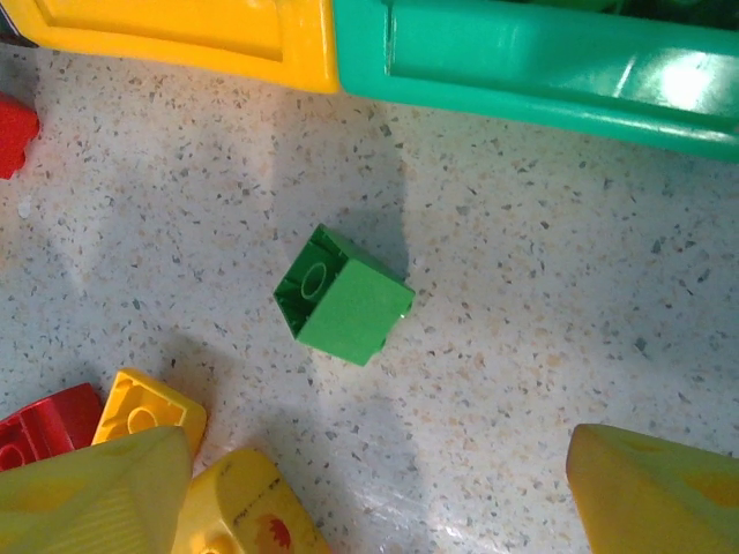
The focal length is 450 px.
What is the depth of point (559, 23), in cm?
10.6
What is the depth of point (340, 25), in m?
0.118
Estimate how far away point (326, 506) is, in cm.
16.9
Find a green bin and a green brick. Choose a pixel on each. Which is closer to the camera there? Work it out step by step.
Green bin: at (520, 69), depth ≈ 11.5 cm
Green brick: at (344, 296), depth ≈ 13.7 cm
Depths: 11.5 < 13.7
Answer: green bin
